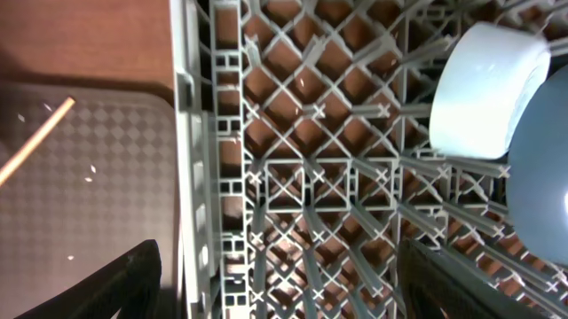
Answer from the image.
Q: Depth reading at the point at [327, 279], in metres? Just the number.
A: 0.326
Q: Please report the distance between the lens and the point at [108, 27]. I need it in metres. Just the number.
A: 0.305
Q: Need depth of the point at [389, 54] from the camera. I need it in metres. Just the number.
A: 0.310
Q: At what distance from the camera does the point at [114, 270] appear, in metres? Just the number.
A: 0.070
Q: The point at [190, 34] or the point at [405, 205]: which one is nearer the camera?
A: point at [190, 34]
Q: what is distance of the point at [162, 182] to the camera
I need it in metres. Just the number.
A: 0.325
